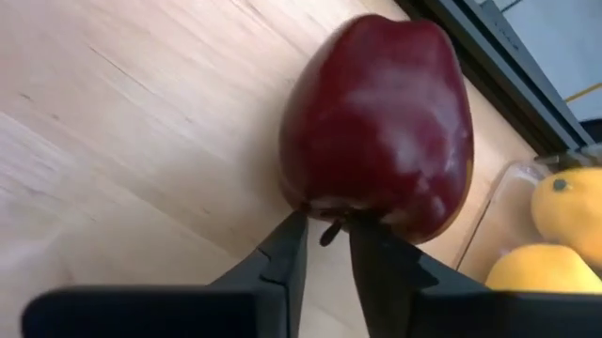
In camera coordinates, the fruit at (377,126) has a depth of 8.9 cm.
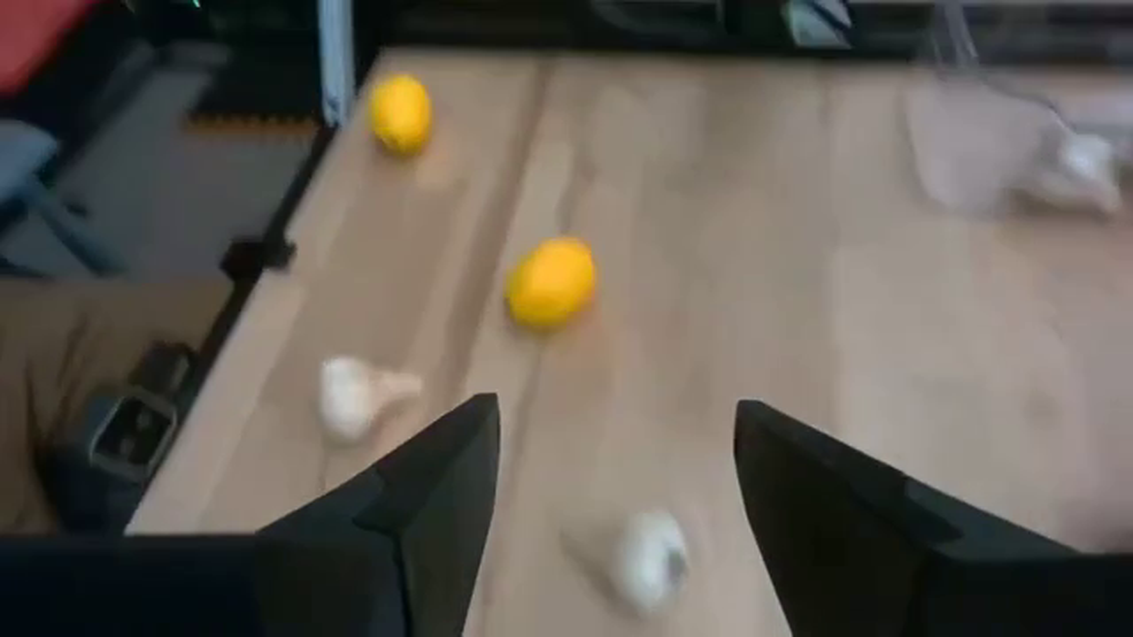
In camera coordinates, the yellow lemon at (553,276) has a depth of 36.3 cm.
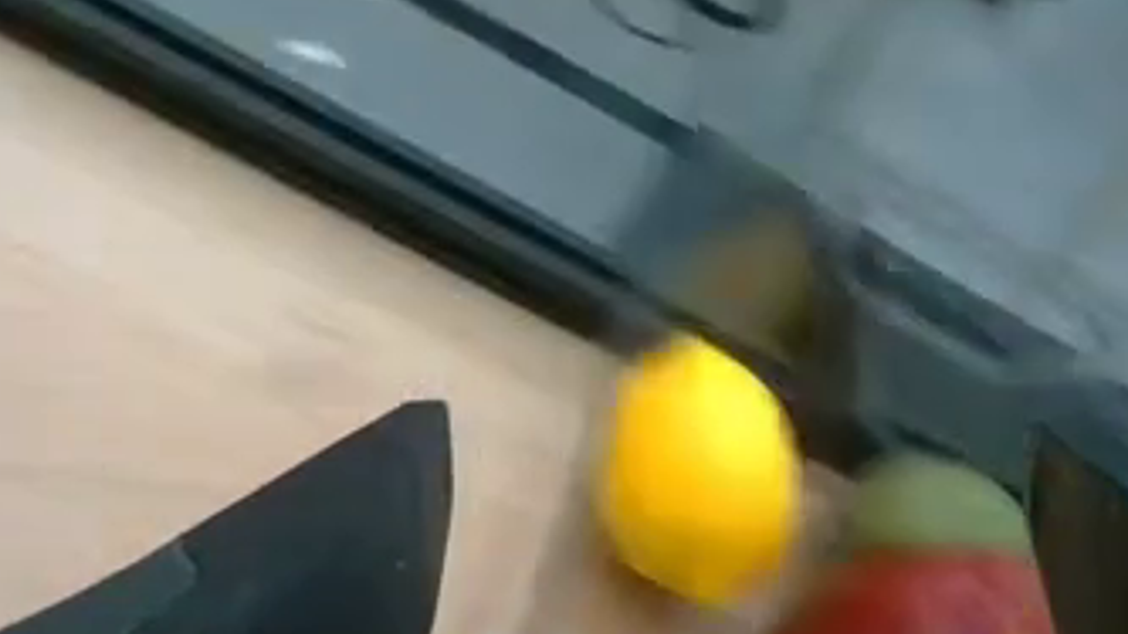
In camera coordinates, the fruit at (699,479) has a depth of 26.5 cm.
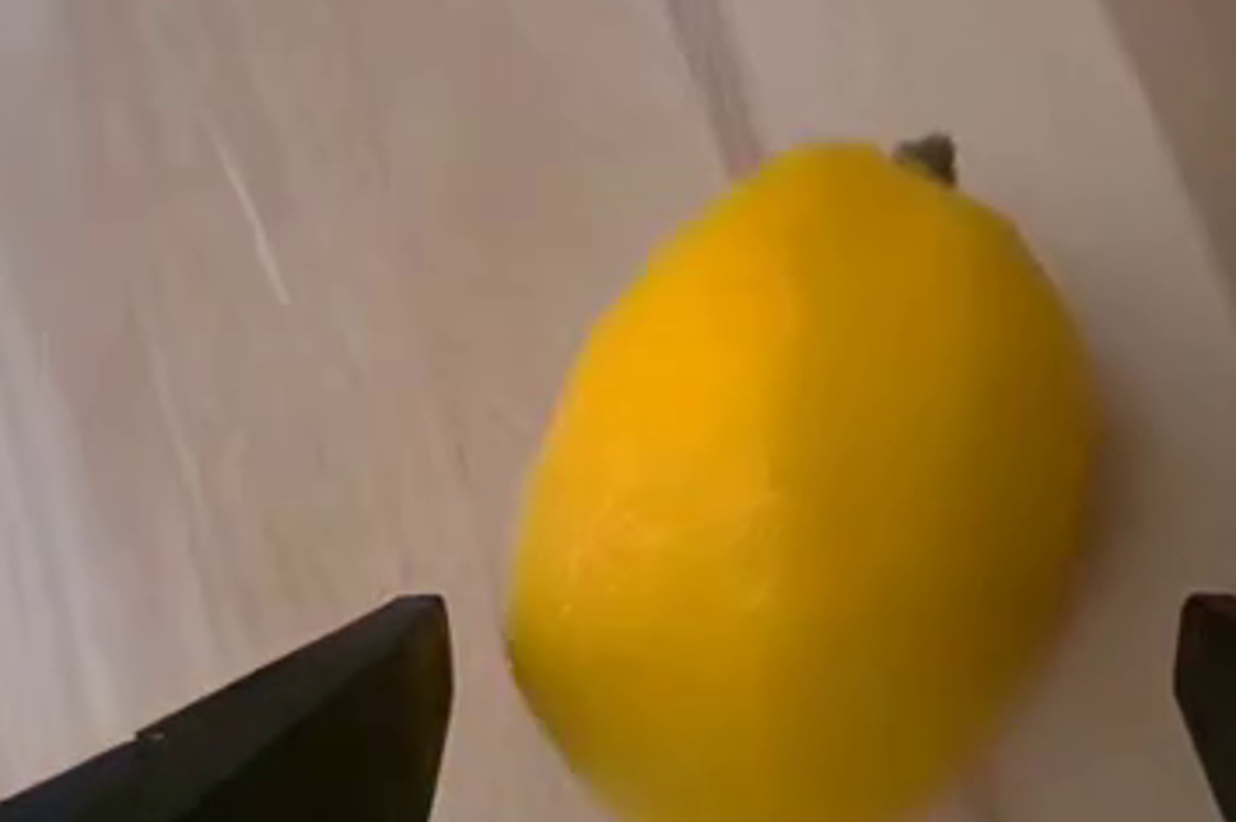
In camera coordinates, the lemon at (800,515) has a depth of 8.6 cm.
